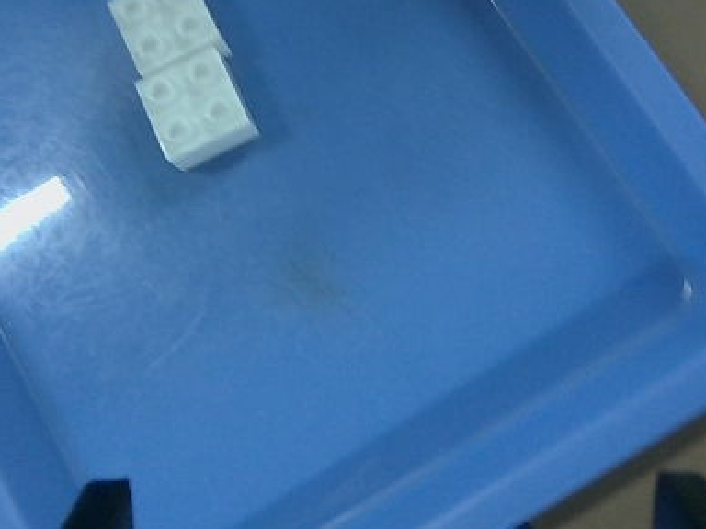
1. sideways move needed to align with the tray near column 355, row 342?
left: 0.2 cm
2. Tell me the along-axis distance from the gripper's tips to the tray.
(A) 58.9 cm
(B) 28.5 cm
(C) 6.7 cm
(D) 13.8 cm
(D) 13.8 cm
